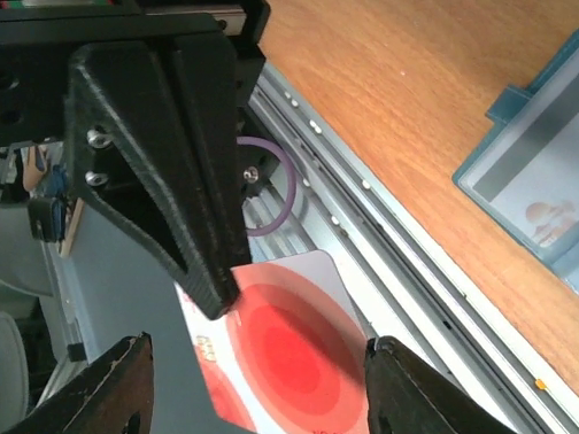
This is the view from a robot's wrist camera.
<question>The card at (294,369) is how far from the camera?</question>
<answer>Around 116 mm.</answer>
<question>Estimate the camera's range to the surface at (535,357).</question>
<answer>I'd estimate 256 mm.</answer>
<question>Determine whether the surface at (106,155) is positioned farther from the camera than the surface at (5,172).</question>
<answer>No</answer>
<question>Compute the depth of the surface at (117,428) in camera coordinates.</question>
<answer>Depth: 76 mm.</answer>
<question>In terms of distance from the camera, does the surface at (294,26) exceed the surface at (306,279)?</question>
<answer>Yes</answer>
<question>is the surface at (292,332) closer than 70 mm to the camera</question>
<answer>No</answer>
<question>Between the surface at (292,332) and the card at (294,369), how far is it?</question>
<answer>It comes to 11 mm.</answer>
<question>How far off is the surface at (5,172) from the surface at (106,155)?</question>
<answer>1213 mm</answer>
